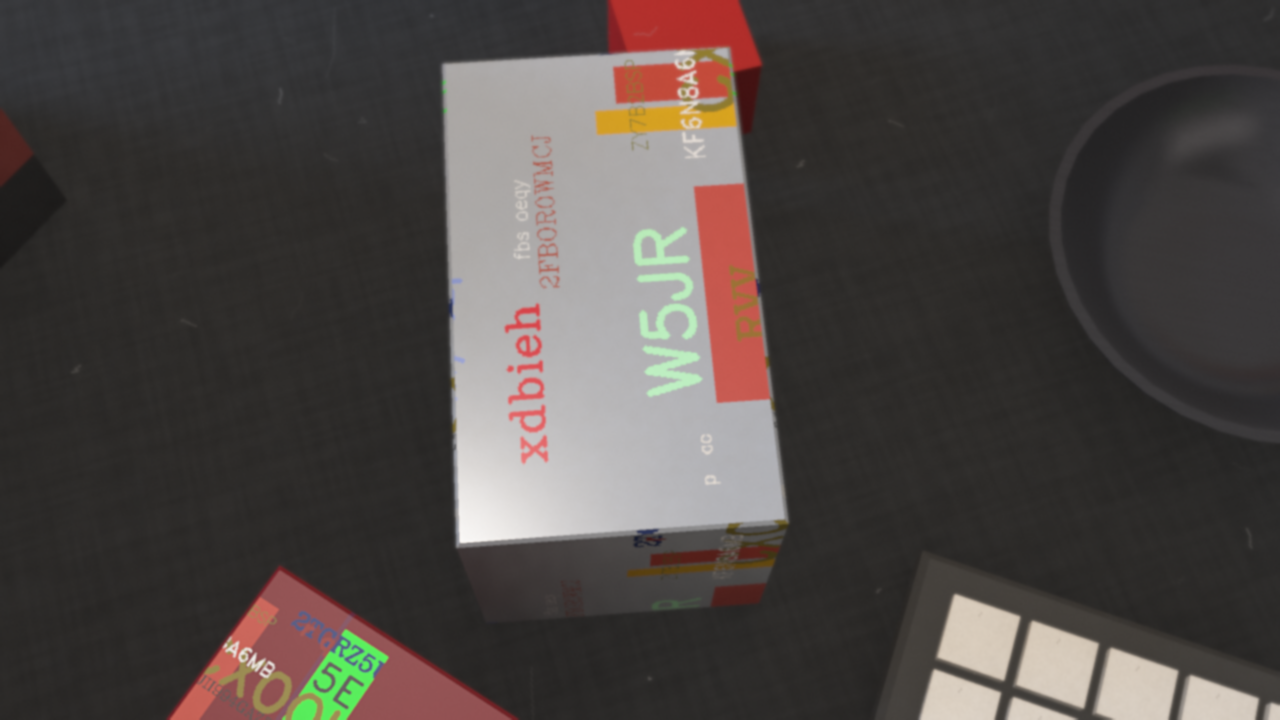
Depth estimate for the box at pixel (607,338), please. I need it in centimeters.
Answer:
30.8 centimeters
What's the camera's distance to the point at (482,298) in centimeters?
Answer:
31.2 centimeters
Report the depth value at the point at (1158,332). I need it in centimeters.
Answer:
38.4 centimeters
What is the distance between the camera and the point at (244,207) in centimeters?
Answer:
40.0 centimeters
